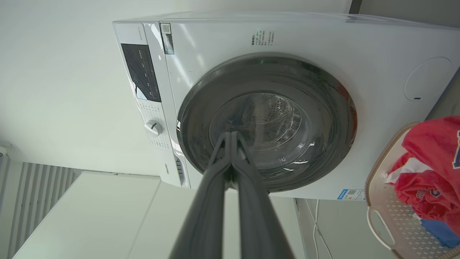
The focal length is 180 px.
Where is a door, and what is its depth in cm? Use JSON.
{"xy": [323, 107], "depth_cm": 42.3}
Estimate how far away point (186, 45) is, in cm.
39.9
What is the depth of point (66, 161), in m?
1.597
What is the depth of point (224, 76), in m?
0.388
